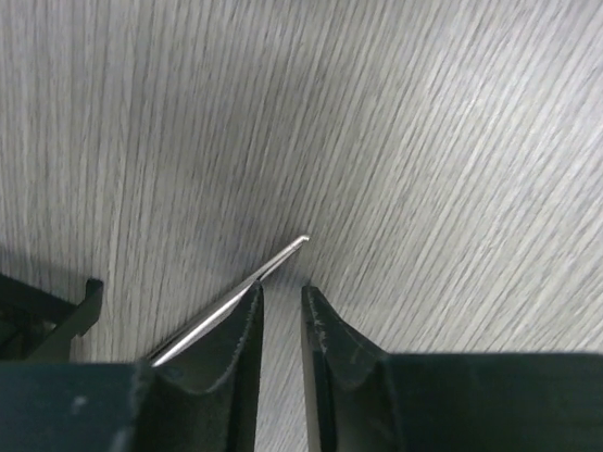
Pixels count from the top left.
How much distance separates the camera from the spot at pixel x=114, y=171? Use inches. 6
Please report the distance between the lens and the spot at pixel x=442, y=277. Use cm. 14
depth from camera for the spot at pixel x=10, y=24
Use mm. 128
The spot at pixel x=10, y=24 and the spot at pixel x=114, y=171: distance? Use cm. 5
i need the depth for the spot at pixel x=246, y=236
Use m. 0.15
